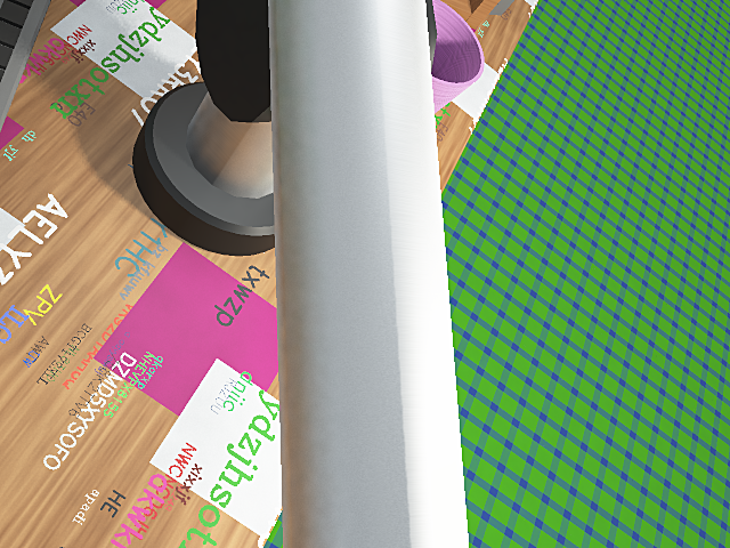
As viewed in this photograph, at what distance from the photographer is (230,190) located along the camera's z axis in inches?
21.92

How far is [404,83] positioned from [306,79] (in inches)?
1.57

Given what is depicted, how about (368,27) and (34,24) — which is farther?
(34,24)

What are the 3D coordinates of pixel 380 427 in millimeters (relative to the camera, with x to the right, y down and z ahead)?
(6, 55, 315)

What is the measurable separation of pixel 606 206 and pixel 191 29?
1.820 meters

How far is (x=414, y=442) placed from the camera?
0.317 m

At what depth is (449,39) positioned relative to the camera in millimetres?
688

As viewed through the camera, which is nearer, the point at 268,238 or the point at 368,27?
the point at 368,27

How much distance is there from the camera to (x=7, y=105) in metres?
0.535

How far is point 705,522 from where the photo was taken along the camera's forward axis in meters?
1.929

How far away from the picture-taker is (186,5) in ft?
2.204

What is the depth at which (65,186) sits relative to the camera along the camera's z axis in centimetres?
54.4

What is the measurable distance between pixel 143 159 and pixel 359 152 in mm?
254

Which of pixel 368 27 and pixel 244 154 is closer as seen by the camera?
pixel 368 27

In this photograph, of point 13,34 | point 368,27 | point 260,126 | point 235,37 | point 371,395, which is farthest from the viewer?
point 13,34

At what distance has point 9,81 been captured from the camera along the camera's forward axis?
21.39 inches

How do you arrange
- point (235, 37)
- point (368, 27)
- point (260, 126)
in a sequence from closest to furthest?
1. point (368, 27)
2. point (235, 37)
3. point (260, 126)

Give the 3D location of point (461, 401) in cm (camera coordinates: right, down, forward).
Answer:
(19.2, 25.3, 174.8)

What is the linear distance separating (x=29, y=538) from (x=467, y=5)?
61.8 cm

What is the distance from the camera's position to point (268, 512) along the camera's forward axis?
50.8 cm

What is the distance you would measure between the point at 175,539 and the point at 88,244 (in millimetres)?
183

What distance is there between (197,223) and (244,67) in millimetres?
121

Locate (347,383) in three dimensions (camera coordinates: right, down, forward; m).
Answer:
(-0.006, 0.040, 0.320)
